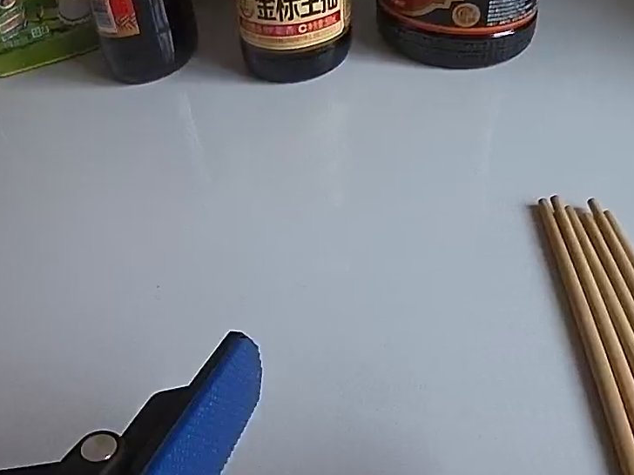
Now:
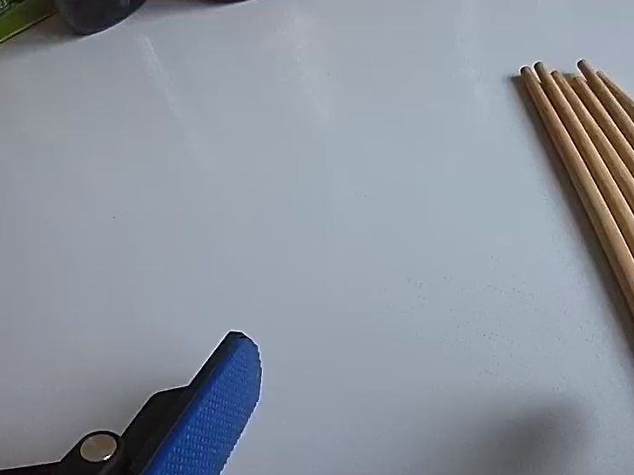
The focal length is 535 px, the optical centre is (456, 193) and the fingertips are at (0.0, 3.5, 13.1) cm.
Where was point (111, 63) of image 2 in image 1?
[147, 114]
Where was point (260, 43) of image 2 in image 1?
[296, 125]
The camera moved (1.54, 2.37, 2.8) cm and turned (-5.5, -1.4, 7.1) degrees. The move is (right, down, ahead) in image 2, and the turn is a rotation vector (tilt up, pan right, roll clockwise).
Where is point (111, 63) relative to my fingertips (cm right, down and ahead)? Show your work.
In image 1: (147, 114)
Lens distortion: too large to triangulate
Estimated depth ≈ 23.0 cm
Right of the camera ≈ -18.0 cm
Down from the camera ≈ -6.7 cm
From the fingertips = (right, down, depth) - fingertips = (-18.0, -6.7, 23.0) - (0.0, 3.5, 13.1) = (-18.0, -10.2, 9.9) cm
Between the fingers? no
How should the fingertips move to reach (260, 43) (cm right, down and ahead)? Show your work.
In image 1: (296, 125)
Lens distortion: too large to triangulate
Estimated depth ≈ 23.1 cm
Right of the camera ≈ -9.2 cm
Down from the camera ≈ -7.0 cm
From the fingertips = (right, down, depth) - fingertips = (-9.2, -7.0, 23.1) - (0.0, 3.5, 13.1) = (-9.2, -10.5, 10.0) cm
Between the fingers? no
